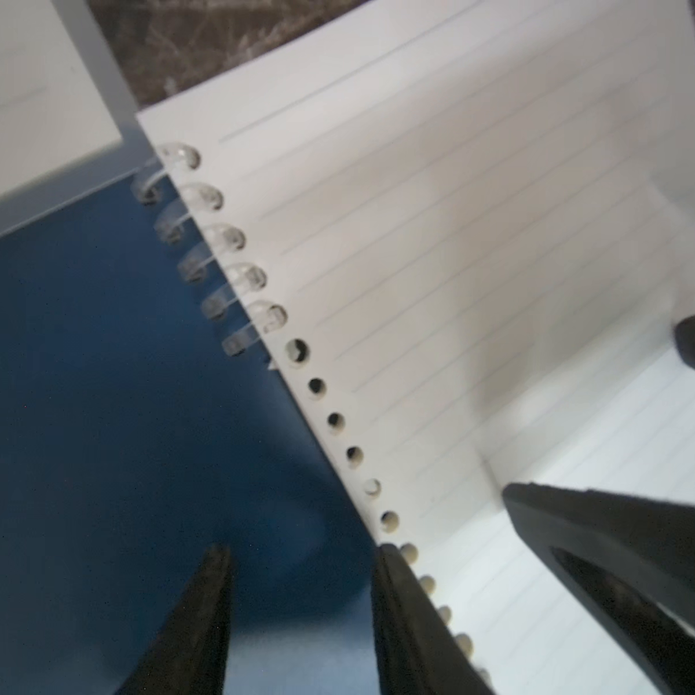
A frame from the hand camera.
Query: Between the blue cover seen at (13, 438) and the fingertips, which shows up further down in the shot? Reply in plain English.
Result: The fingertips are further down in the shot.
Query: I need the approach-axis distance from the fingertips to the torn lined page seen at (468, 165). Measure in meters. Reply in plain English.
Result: The approach-axis offset between the TCP and the torn lined page seen at (468, 165) is 0.055 m.
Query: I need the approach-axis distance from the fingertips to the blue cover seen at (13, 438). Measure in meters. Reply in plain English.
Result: The approach-axis offset between the TCP and the blue cover seen at (13, 438) is 0.005 m.
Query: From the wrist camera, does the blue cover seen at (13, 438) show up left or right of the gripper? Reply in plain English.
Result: With respect to the fingers, the blue cover seen at (13, 438) is located on the left.
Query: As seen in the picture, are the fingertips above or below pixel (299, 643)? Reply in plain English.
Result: In the picture, the fingertips are above pixel (299, 643).
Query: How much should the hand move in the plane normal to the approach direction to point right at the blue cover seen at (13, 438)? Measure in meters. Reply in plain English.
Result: The sideways and vertical offset from the gripper's axis to the blue cover seen at (13, 438) is 0.063 m left and 0.033 m up.
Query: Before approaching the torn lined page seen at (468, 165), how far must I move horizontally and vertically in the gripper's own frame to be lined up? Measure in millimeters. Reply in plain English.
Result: The alignment correction needed for the torn lined page seen at (468, 165) in the gripper's frame is 46 mm right and 81 mm up.
